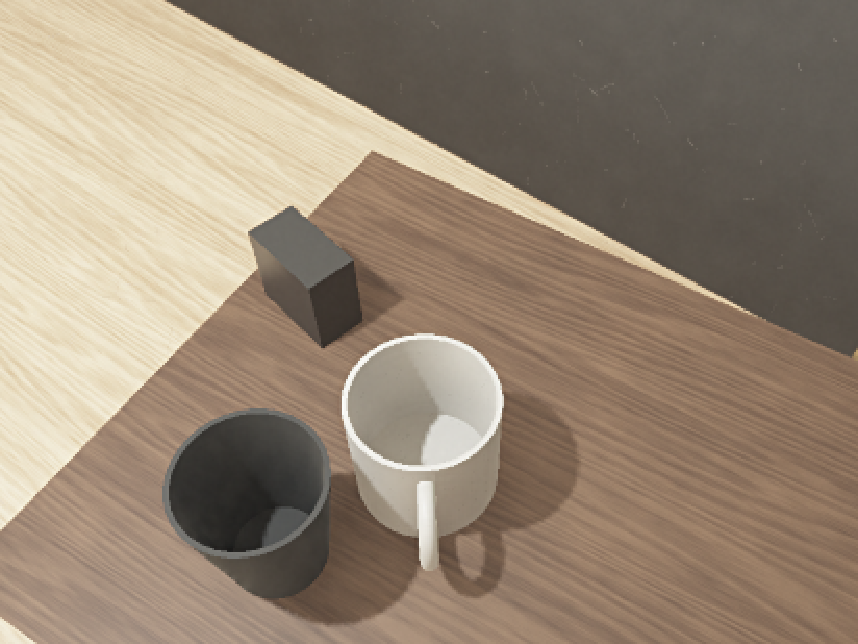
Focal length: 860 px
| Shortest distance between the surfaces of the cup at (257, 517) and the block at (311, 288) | 11 cm |
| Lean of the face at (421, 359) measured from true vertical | 0 deg |
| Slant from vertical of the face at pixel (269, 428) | 8 deg |
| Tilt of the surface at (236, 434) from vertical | 8 deg |
